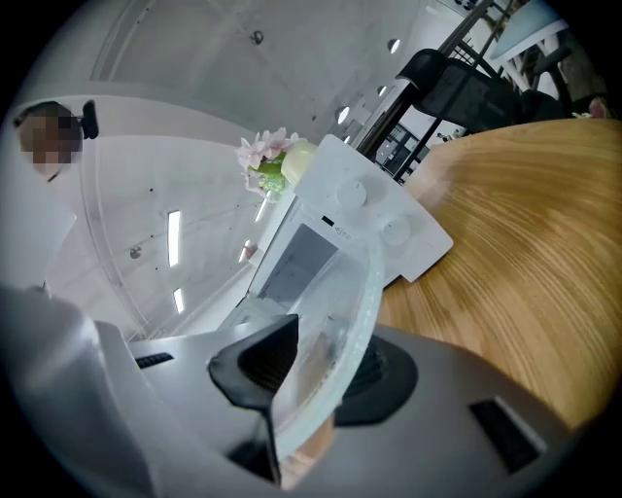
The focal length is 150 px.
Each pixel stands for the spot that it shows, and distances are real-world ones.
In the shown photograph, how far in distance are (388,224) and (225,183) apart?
3801 millimetres

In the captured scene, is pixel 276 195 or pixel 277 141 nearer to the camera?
pixel 277 141

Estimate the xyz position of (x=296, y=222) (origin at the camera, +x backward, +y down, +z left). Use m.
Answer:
(-0.254, -0.041, 0.033)

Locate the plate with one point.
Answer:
(336,331)

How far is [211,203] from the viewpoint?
292.0 centimetres

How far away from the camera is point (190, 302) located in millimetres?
3730

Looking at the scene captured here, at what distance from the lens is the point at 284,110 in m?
2.299

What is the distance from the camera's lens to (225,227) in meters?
3.846

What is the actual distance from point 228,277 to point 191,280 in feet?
5.466

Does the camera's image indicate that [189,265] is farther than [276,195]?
Yes

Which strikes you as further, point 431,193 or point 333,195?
point 431,193

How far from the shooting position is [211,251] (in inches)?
150.80

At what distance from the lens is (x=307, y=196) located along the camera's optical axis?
0.642 feet

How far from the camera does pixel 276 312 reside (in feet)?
1.285

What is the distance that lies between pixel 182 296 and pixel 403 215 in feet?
17.617

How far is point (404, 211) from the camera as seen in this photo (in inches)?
6.68

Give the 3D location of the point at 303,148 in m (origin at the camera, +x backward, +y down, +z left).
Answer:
(-0.255, -0.189, 0.023)

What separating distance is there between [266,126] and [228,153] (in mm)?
936
